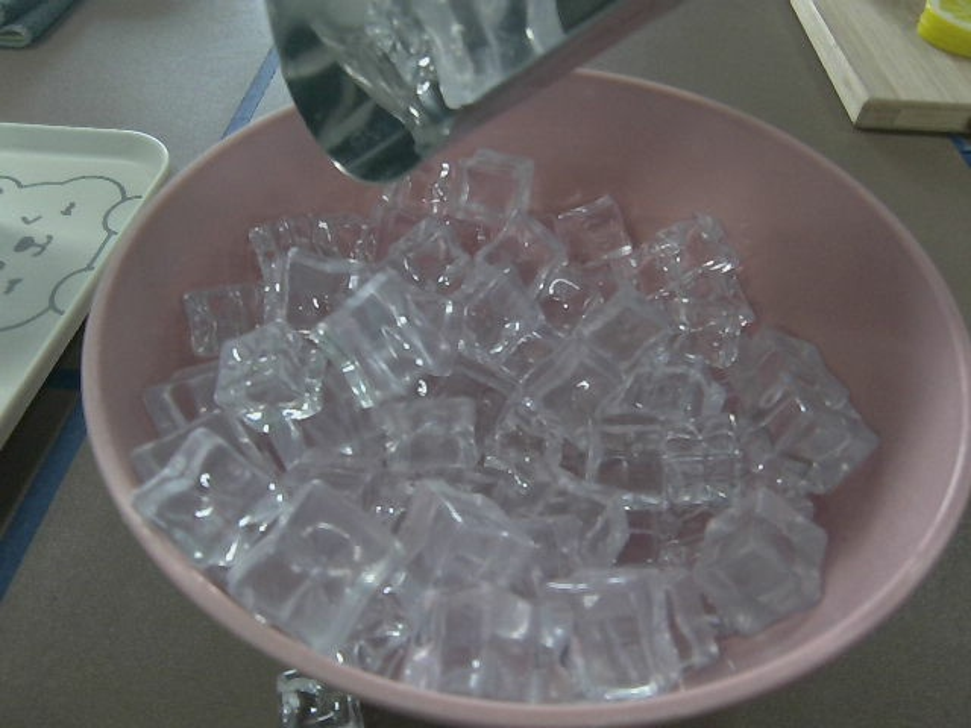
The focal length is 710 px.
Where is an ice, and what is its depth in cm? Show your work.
Position in the image: (270, 370)
Edge pixels: (216, 396), (321, 358)
Size in pixels = sqrt((321 - 216)**2 + (396 - 358)**2) = 112 px
Actual size ~ 2.7 cm
Distance from the camera = focal length * actual size / size in pixels = 710 * 2.7 / 112 = 17.1 cm
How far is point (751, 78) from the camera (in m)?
0.429
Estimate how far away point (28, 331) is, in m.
0.279
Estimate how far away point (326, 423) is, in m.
0.174
